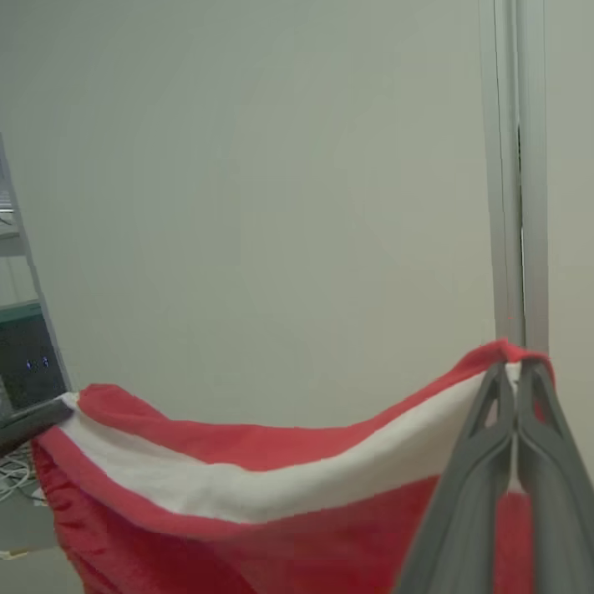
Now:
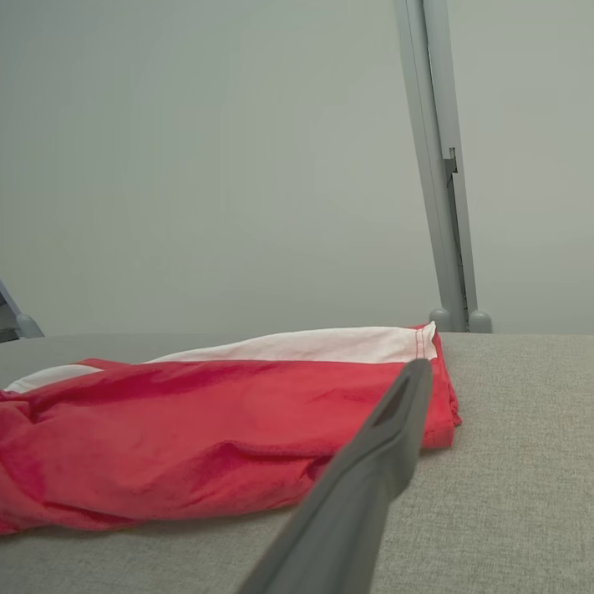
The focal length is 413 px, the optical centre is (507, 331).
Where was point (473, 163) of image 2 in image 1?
[568, 394]
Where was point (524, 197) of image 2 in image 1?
out of view
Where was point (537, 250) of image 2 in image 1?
out of view
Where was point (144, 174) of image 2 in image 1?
[236, 360]
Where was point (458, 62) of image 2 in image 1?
[561, 295]
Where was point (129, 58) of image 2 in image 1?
[241, 261]
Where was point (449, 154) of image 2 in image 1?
[542, 381]
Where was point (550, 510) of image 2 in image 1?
out of view
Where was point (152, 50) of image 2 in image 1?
[262, 256]
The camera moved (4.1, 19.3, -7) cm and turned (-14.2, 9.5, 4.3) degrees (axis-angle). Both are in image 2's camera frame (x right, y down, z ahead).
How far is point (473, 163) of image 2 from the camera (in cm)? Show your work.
Same point in image 1: (568, 394)
Lens distortion: small
Corrected for the turn = (568, 394) rotated by (14.2, -9.5, -4.3) degrees = (499, 289)
Parallax in y = 289 − 163 = 126 px
Pixels from centre = 289 − 331 = -42 px
Depth = (focal length × move down − pixels from centre × move ahead) ÷ parallax = (413 × 19.3 − (-42) × (-7)) ÷ 126 = (7970.9 − 294) ÷ 126 = 7676.9 ÷ 126 = 60.9 cm
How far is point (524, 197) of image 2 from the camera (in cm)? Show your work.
Same point in image 1: out of view, so can't triangulate
Estimated depth ≈ 62.1 cm
